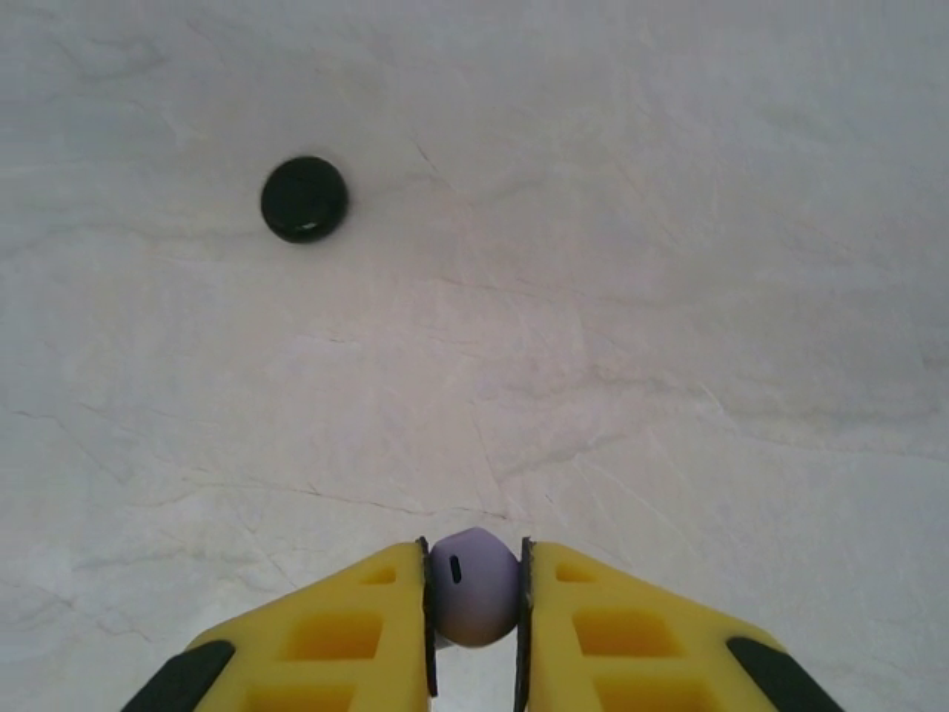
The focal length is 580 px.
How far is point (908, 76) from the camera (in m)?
0.293
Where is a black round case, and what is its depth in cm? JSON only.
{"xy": [304, 200], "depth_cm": 31.4}
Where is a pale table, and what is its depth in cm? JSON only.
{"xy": [668, 297], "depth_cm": 29.0}
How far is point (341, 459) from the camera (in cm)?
29.9
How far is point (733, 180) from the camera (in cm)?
29.7
